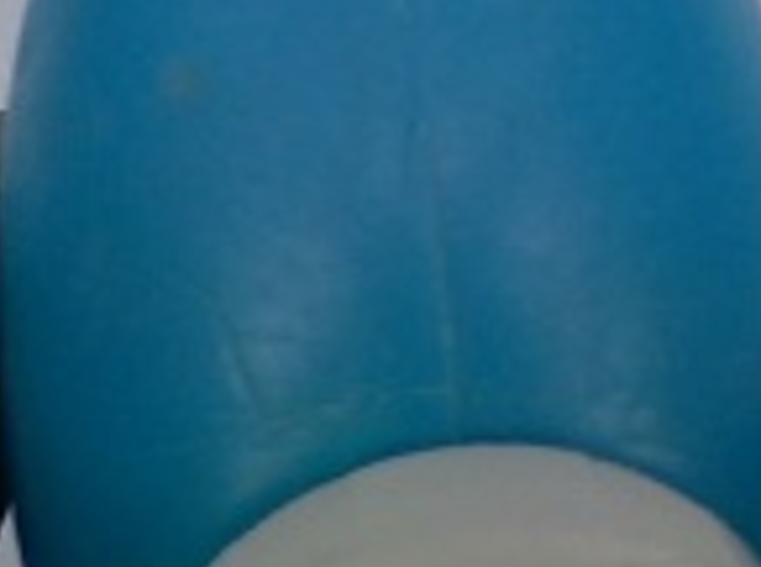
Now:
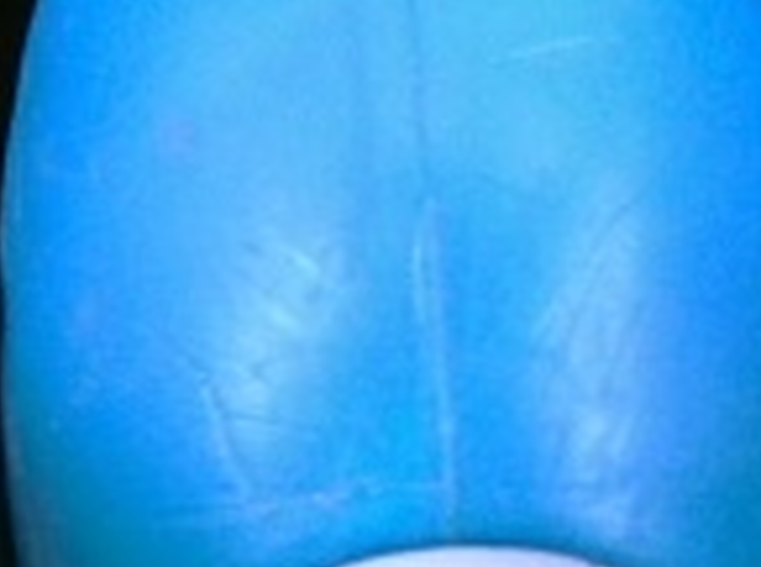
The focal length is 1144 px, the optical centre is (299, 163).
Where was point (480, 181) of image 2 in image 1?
moved
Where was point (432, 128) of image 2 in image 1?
moved
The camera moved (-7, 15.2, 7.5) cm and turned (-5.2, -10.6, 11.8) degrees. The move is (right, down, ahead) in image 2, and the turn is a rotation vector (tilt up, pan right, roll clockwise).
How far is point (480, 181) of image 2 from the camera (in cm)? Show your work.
Match in image 1: it moved, so can't triangulate
Estimated depth ≈ 7.1 cm
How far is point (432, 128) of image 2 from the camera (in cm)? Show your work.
Match in image 1: it moved, so can't triangulate
Estimated depth ≈ 7.2 cm
